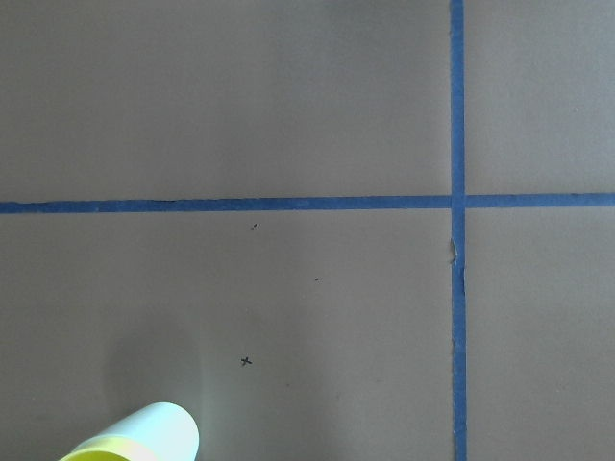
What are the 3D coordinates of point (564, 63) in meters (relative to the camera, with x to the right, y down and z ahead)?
(0.196, -0.127, 0.340)

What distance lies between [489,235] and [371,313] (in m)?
0.11

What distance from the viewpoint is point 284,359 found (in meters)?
0.35

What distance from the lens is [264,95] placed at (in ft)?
1.16

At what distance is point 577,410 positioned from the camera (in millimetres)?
336

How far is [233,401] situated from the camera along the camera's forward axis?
35.1 cm

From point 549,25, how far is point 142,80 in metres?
0.32

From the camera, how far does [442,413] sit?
34.2 cm

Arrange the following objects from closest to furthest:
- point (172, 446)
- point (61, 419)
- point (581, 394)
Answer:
point (172, 446)
point (581, 394)
point (61, 419)

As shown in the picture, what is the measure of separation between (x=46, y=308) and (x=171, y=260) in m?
0.11

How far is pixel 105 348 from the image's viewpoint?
14.06 inches

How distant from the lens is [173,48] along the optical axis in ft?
1.17

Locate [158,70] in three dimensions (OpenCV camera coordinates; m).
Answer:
(-0.122, -0.128, 0.358)

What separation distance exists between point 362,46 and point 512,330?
9.80 inches

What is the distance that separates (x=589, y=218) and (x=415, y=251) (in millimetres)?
133

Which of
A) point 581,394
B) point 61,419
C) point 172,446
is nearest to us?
point 172,446

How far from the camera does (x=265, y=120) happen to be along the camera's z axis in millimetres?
352

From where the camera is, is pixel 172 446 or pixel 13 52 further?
pixel 13 52

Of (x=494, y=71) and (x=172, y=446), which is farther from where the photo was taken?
(x=494, y=71)

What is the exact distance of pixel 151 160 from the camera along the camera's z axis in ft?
1.17

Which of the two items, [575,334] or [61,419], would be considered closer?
[575,334]

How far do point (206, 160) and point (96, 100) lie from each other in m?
0.10

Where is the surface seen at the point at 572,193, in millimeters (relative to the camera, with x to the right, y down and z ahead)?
(201, -27, 338)
